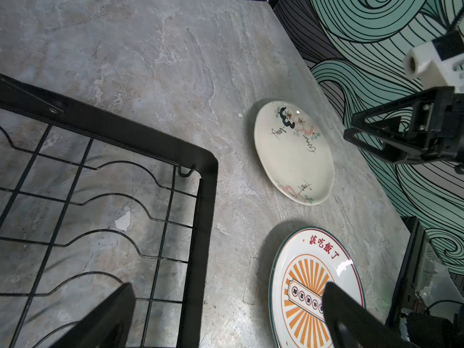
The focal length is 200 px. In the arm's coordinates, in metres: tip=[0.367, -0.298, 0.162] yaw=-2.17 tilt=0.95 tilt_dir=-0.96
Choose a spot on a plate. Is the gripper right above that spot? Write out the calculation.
Plate: pixel (291, 143)
Where the gripper would land: (169, 275)
Error right in the image ≈ 0.211 m
Error up in the image ≈ 0.217 m
Image right, in the arm's axes = (cos(yaw), sin(yaw)) = (cos(-2.17), sin(-2.17)) = (-0.564, -0.826)
Image up, in the arm's axes = (-sin(yaw), cos(yaw)) = (0.826, -0.564)
Move = error right × image right + error up × image up = 0.211 × (-0.564, -0.826) + 0.217 × (0.826, -0.564) = (0.060, -0.297) m
New position = tip + move = (0.367, -0.298) + (0.060, -0.297) = (0.427, -0.595) m
Distance to move = √(0.060² + (-0.297)²) = 0.303 m
Lined up (within 0.02 m)? 0.303 ≥ 0.02, so no
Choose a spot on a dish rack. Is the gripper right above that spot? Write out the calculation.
Dish rack: pixel (45, 110)
Where the gripper would land: (169, 275)
Error right in the image ≈ -0.132 m
Error up in the image ≈ 0.129 m
Image right, in the arm's axes = (cos(yaw), sin(yaw)) = (cos(-2.17), sin(-2.17)) = (-0.564, -0.826)
Image up, in the arm's axes = (-sin(yaw), cos(yaw)) = (0.826, -0.564)
Move = error right × image right + error up × image up = -0.132 × (-0.564, -0.826) + 0.129 × (0.826, -0.564) = (0.181, 0.036) m
New position = tip + move = (0.367, -0.298) + (0.181, 0.036) = (0.548, -0.262) m
Distance to move = √(0.181² + 0.036²) = 0.185 m
Lined up (within 0.02 m)? 0.185 ≥ 0.02, so no
